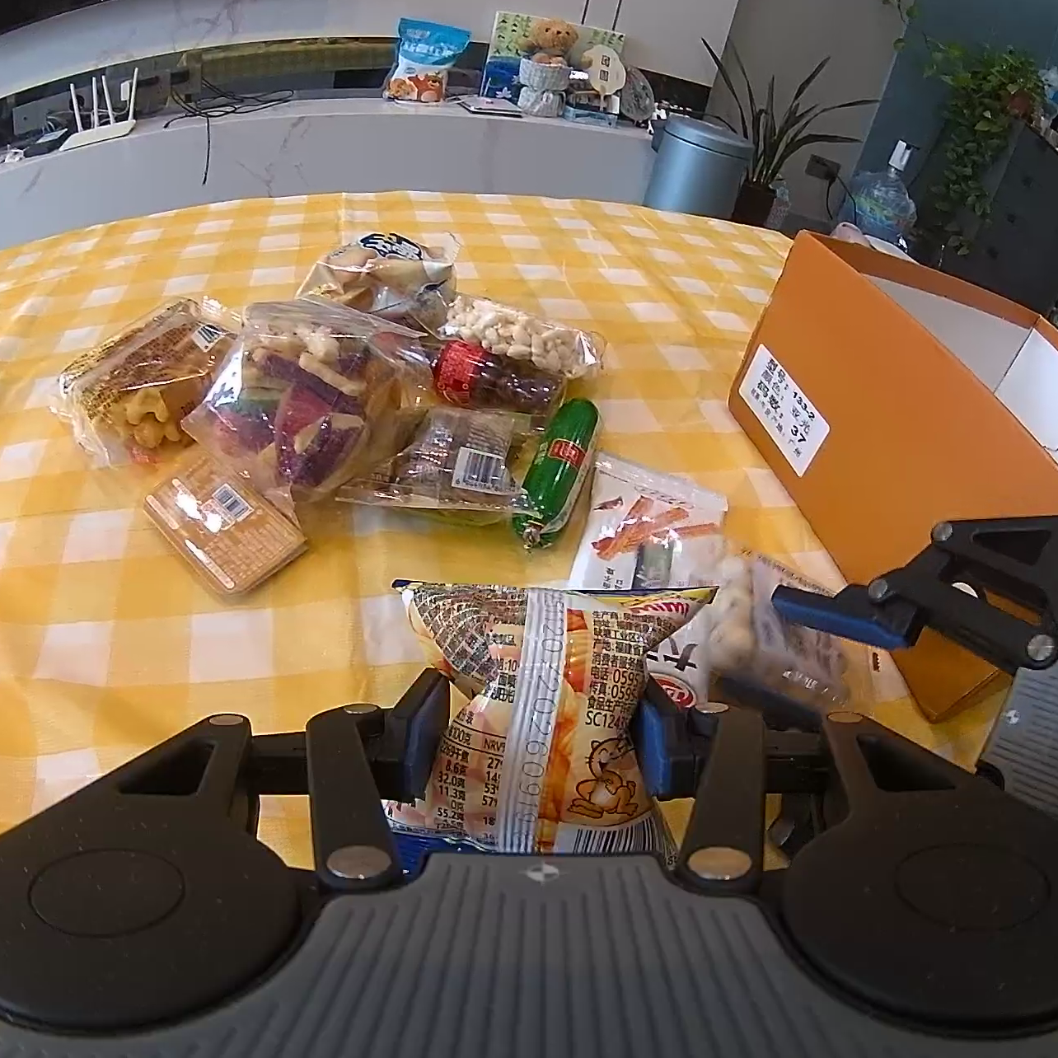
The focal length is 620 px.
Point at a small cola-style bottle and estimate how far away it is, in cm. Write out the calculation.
Position in the image: (497, 378)
Edges: (433, 364), (557, 405)
Size in the image = √((557 - 433)² + (405 - 364)²) = 131 px
Real size ≈ 6.1 cm
Distance = focal length · real size / size in the image = 620 · 6.1 / 131 = 28.9 cm
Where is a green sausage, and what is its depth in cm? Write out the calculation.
Position in the image: (559, 473)
Edges: (530, 462), (584, 485)
Size in the image = √((584 - 530)² + (485 - 462)²) = 59 px
Real size ≈ 2.3 cm
Distance = focal length · real size / size in the image = 620 · 2.3 / 59 = 24.2 cm
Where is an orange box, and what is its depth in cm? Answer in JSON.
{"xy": [851, 415], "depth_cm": 24.7}
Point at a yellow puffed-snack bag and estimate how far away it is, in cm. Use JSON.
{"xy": [538, 671], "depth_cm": 12.3}
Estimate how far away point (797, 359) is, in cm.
27.5
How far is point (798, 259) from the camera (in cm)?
25.9
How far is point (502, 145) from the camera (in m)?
1.319
